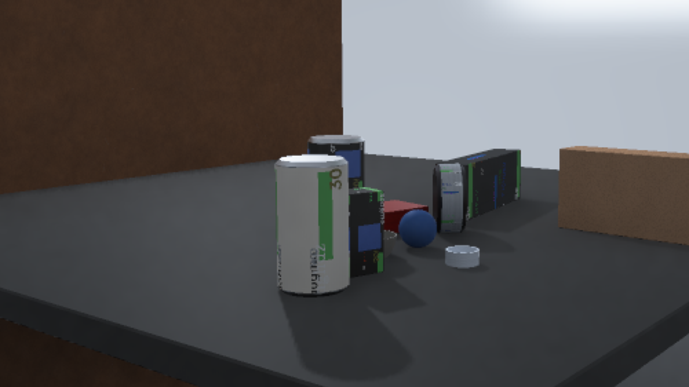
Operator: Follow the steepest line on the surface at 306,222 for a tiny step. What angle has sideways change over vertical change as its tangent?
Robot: 0 deg.
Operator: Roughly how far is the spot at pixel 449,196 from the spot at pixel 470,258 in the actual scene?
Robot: 0.147 m.
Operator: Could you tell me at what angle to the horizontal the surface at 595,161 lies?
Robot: 90 deg.
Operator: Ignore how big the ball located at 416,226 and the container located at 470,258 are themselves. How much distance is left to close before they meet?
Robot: 0.053 m.
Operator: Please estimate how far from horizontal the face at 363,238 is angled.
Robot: 90 deg.
